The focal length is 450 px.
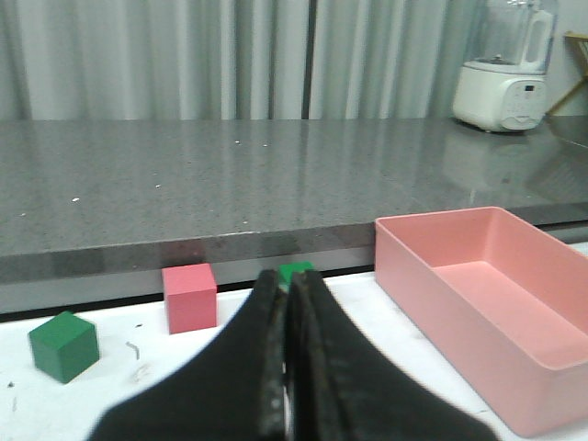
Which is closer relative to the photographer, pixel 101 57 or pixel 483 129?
pixel 101 57

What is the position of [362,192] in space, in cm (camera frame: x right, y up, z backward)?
(11.8, 1.3, -78.5)

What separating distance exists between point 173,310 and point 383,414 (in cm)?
52.0

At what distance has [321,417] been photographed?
0.068m

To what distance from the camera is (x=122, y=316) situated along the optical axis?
584 millimetres

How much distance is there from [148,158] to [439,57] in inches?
36.46

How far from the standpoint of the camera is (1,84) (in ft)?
3.323

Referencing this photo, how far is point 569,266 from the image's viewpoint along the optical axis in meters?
0.635

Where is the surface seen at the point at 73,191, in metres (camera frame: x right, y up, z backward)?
(-0.340, 0.013, -0.699)

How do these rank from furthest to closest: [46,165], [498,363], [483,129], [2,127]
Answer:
[483,129], [2,127], [46,165], [498,363]

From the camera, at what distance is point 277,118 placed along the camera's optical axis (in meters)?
1.244

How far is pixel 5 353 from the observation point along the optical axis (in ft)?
1.678

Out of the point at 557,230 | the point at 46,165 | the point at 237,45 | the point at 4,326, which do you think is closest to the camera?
the point at 4,326

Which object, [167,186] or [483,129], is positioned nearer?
[167,186]

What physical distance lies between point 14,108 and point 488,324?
1086 mm

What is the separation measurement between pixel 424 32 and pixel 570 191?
2.128 ft

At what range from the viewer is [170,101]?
1.149 meters

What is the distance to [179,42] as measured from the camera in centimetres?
107.4

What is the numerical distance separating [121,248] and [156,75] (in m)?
0.681

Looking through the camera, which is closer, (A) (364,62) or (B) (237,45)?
(B) (237,45)

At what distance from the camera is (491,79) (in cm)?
119.1

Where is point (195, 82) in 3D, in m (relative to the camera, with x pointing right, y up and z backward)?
(-0.251, 0.297, -1.138)

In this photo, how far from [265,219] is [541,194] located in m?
0.536
